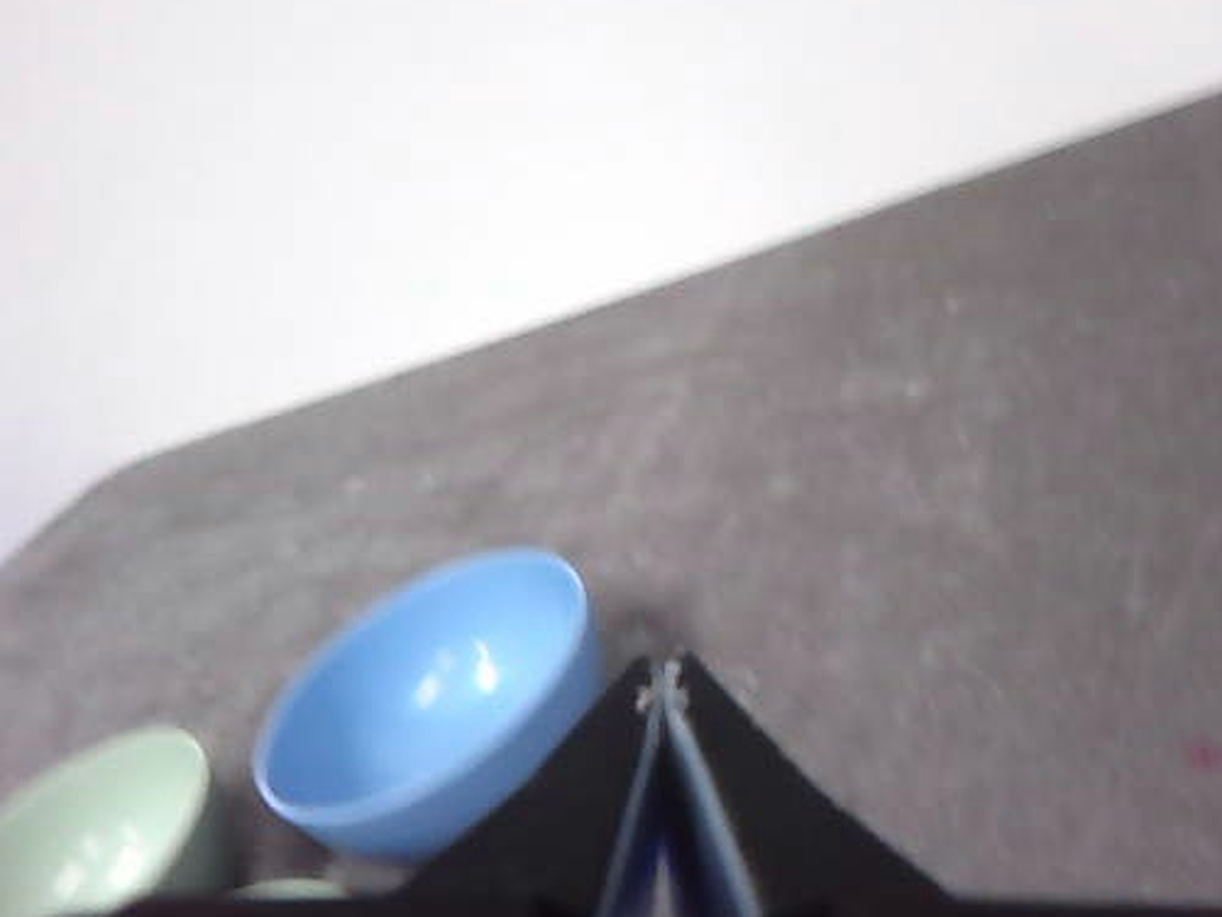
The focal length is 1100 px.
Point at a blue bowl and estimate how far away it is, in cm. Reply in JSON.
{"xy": [424, 707], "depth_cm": 46.3}
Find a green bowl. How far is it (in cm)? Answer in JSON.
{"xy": [47, 881], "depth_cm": 46.3}
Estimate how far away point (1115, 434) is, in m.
0.435
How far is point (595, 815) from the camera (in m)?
0.092
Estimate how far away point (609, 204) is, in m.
0.788
